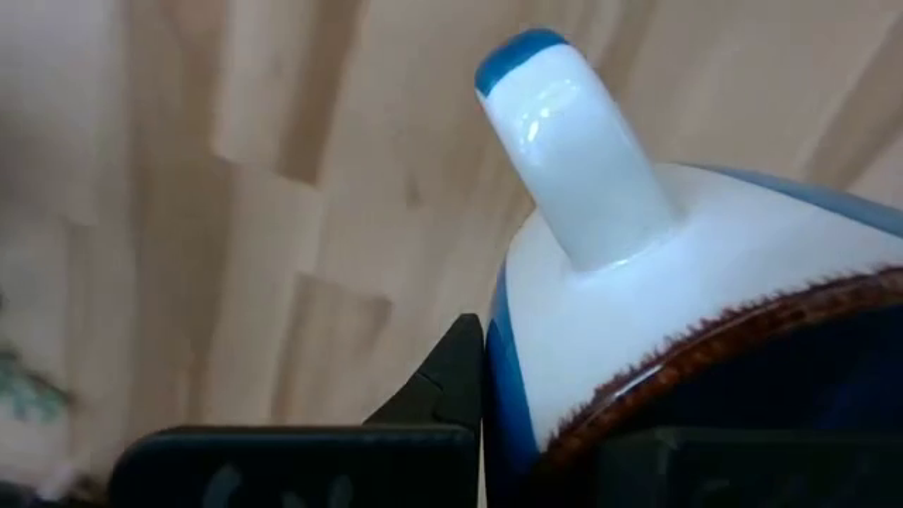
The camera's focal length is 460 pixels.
the blue-and-white mug z-depth (centimetres) = 5.7
the handle camera distance (centimetres) = 6.1
object width the handle (centimetres) = 1.6
longest extent of the handle (centimetres) = 3.5
